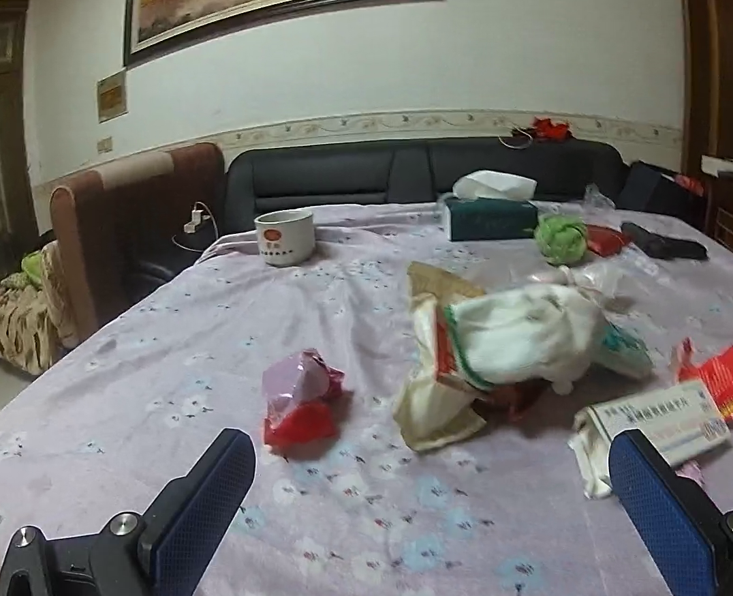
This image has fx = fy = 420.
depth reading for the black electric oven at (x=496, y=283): not visible
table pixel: (x=368, y=573)
